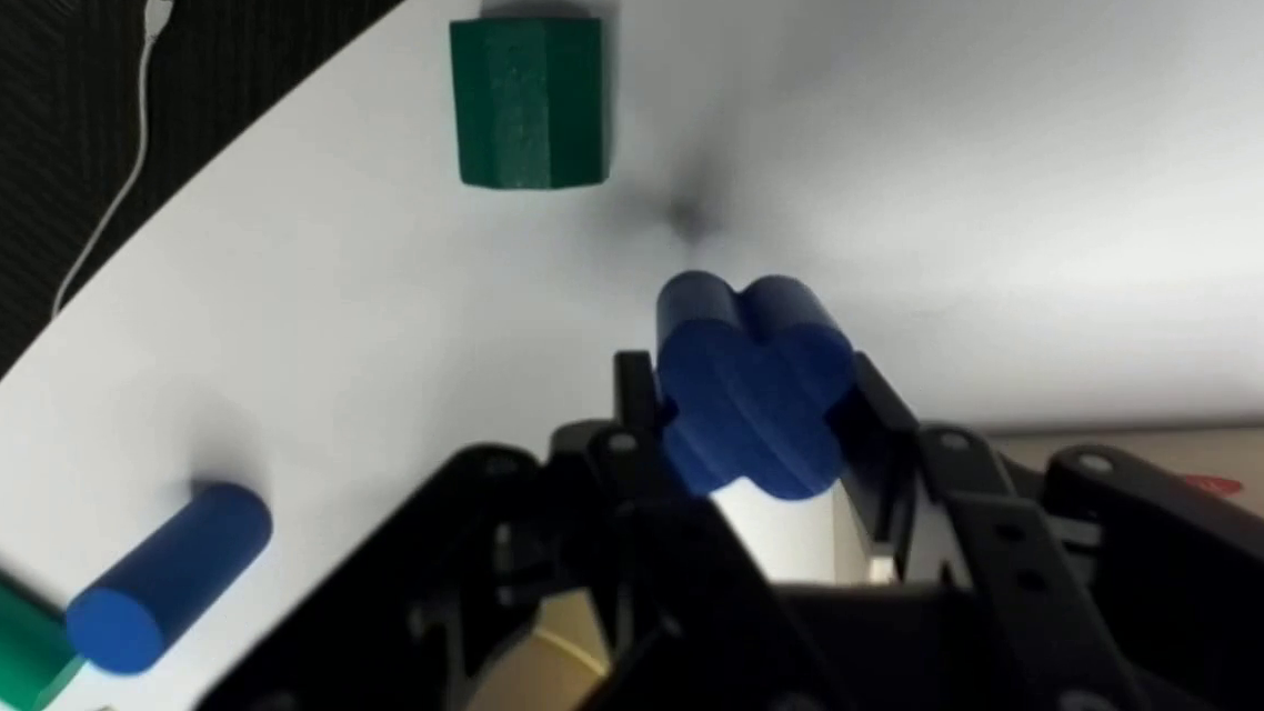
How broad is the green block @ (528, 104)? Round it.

0.04 meters

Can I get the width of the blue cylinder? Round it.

0.03 meters

